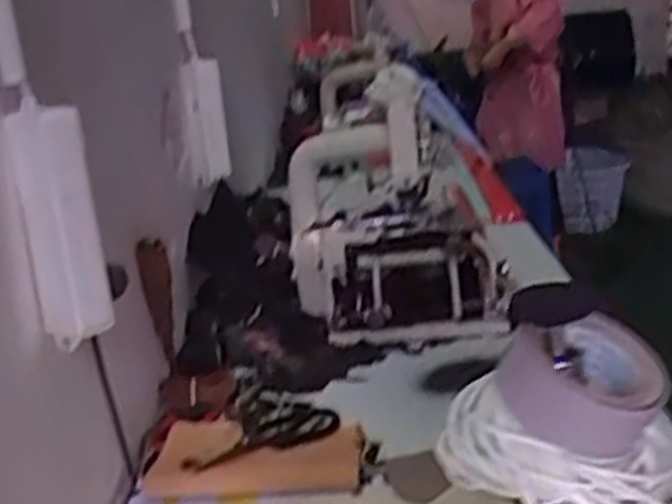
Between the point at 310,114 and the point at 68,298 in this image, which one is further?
the point at 310,114

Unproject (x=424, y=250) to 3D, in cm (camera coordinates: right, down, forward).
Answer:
(11.5, -0.2, 121.2)

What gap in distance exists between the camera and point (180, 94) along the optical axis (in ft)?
4.119

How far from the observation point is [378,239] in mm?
1207

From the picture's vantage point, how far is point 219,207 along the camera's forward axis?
1361 mm

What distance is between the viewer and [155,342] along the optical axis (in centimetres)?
109.5

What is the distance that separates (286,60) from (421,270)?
5.951 feet

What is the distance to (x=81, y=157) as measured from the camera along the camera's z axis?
724mm

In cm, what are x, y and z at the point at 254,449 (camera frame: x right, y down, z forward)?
(-8.1, 19.7, 93.1)

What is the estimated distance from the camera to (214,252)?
135.2cm

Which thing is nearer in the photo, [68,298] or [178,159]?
[68,298]

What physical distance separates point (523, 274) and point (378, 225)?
1.520 ft

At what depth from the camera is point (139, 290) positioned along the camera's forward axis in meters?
1.013

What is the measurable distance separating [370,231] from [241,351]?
0.763 feet

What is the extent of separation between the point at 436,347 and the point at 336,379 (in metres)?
0.147

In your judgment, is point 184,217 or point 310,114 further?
point 310,114

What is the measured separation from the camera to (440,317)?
122.2 centimetres

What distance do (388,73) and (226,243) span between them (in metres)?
0.368

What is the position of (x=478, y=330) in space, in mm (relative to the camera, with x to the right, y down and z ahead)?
(183, 101, 1197)

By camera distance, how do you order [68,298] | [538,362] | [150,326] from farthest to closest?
1. [150,326]
2. [68,298]
3. [538,362]

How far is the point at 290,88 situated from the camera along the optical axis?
9.177ft

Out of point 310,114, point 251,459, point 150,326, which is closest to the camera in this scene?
point 251,459

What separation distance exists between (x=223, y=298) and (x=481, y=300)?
0.363 m
